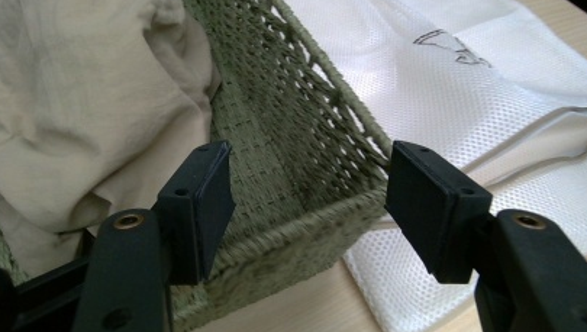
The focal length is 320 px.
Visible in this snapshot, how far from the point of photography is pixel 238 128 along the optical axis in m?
0.272

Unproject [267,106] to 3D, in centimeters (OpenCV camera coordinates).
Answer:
(-2.1, -4.7, 24.8)

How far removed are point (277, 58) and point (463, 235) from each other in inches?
6.39

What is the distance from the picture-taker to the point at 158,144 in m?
0.175

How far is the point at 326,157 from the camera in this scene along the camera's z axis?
18.4 centimetres

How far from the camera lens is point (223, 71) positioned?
30.5 centimetres

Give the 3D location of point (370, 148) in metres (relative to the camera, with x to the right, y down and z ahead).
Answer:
(0.035, -0.008, 0.143)

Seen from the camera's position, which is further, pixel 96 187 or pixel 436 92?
pixel 436 92

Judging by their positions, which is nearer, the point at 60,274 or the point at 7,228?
the point at 60,274

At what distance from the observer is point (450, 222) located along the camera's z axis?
77 mm

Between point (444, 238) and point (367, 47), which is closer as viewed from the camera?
point (444, 238)

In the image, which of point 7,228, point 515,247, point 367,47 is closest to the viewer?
point 515,247

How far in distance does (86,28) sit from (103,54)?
23mm

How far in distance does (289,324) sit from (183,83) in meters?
0.181

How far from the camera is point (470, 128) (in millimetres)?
243

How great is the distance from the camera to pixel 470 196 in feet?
0.243

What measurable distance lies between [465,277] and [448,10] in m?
0.439

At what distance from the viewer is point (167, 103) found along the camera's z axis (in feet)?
0.568

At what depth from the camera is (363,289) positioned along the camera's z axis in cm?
21.1

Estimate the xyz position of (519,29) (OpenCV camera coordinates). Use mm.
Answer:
(284, -171, 394)

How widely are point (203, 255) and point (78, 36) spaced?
17.1 cm

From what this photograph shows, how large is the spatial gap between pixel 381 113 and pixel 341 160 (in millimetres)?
145

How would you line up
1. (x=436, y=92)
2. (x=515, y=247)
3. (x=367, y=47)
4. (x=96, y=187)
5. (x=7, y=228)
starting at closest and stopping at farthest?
(x=515, y=247)
(x=96, y=187)
(x=7, y=228)
(x=436, y=92)
(x=367, y=47)
